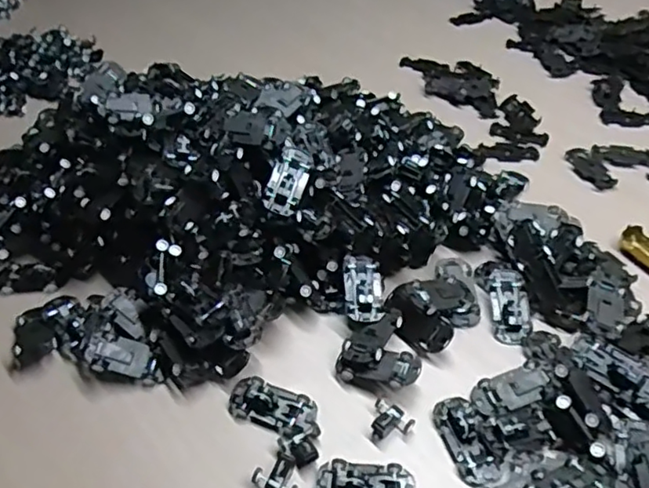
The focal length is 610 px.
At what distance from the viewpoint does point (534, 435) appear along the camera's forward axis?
437 millimetres

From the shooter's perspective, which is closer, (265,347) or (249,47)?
(265,347)

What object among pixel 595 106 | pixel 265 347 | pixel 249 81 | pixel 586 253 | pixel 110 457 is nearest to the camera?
pixel 110 457

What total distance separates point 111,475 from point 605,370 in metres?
0.376

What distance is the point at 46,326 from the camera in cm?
50.8

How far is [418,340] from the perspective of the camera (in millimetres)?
492

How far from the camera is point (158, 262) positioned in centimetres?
51.5

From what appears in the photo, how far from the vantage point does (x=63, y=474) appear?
1.440ft

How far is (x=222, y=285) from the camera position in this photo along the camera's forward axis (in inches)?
19.45

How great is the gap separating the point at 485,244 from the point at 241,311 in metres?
0.247

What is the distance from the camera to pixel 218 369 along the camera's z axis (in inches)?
18.73

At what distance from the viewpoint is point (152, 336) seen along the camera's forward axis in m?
0.490

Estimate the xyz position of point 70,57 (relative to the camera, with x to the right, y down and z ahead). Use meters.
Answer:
(-0.350, -0.256, 0.843)

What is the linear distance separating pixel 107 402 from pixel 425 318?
0.846 feet

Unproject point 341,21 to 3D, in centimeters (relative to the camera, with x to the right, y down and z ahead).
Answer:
(2.6, -34.9, 97.4)

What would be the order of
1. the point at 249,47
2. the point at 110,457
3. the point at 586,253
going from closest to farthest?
the point at 110,457, the point at 586,253, the point at 249,47

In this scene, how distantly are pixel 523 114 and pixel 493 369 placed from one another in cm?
36.7

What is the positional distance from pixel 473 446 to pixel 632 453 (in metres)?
0.103

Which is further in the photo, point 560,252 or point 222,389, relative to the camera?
point 560,252

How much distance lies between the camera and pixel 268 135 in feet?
1.750

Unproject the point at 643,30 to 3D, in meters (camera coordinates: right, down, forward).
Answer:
(0.424, -0.283, 0.830)

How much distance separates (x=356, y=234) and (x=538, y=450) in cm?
21.8

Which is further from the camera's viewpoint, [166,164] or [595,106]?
[595,106]
